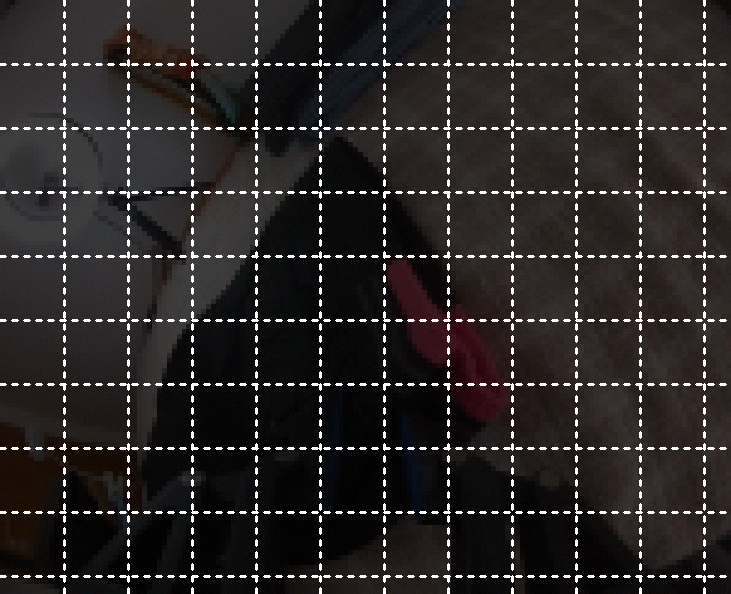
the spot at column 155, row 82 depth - 30.2 centimetres.
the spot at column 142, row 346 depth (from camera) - 63.7 centimetres.
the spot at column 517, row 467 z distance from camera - 9.6 centimetres.
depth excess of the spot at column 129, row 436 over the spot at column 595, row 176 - 126.5 centimetres.
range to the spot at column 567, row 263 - 10.5 centimetres.
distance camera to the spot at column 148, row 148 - 41.9 centimetres.
